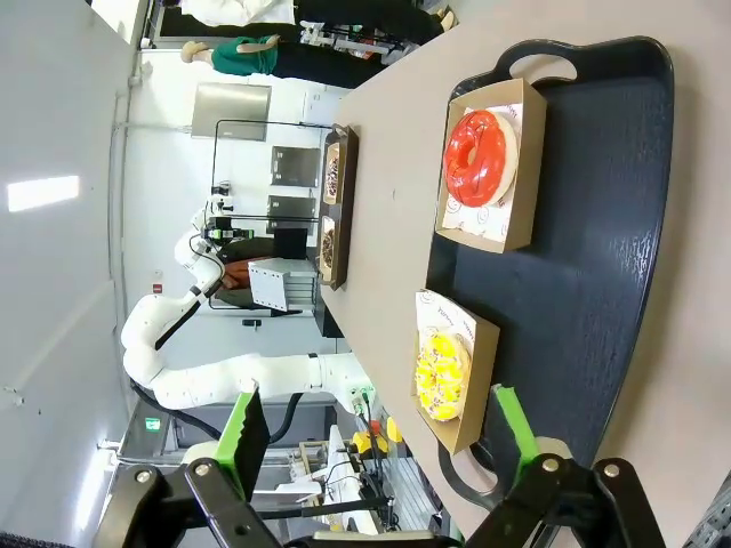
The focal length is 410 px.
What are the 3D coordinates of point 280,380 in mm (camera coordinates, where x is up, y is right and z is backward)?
(-263, -235, -1091)

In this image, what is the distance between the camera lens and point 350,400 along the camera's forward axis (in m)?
1.156

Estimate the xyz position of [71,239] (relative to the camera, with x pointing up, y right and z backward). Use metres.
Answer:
(0.339, -2.232, -2.564)

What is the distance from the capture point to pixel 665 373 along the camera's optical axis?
20.4 cm

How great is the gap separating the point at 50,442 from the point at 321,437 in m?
3.378

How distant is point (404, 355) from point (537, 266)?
0.328 m

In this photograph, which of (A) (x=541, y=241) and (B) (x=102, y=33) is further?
(B) (x=102, y=33)

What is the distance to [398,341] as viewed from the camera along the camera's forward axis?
0.646m

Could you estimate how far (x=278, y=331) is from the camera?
4515mm

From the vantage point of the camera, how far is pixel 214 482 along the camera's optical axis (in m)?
0.091

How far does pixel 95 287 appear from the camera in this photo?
10.196ft

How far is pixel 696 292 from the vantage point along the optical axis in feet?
0.609

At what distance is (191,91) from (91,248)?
1.819 metres

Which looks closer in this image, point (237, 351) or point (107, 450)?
point (107, 450)

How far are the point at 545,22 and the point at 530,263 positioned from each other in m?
0.223

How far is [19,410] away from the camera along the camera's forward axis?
1743 mm

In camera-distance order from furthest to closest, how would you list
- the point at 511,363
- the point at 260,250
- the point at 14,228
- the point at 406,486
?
the point at 260,250 → the point at 14,228 → the point at 406,486 → the point at 511,363

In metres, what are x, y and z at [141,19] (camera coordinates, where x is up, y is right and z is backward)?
(2.633, -2.251, -3.094)

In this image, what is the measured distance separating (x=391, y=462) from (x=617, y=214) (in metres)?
0.967

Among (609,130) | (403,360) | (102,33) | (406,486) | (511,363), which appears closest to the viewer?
(609,130)

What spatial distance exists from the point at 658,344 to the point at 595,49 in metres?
0.200

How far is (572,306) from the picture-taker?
0.285 meters

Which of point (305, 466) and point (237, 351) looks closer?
point (305, 466)
